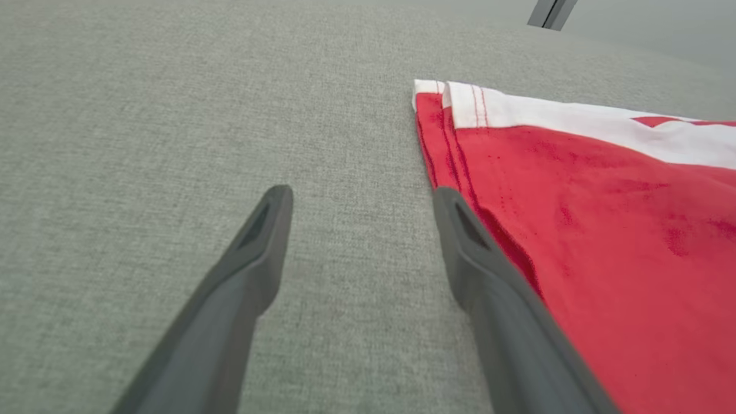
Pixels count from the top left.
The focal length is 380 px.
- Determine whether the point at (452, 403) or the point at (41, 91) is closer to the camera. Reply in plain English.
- The point at (452, 403), by the look of it.
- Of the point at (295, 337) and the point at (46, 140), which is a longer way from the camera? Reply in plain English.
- It would be the point at (46, 140).
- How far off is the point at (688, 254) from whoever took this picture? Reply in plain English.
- Estimated at 15.2 cm.
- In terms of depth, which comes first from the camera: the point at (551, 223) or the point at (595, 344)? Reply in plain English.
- Going with the point at (595, 344).
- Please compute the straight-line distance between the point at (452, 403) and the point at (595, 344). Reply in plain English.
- My estimate is 5.3 cm.
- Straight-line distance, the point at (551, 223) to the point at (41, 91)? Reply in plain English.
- I'd say 24.4 cm.
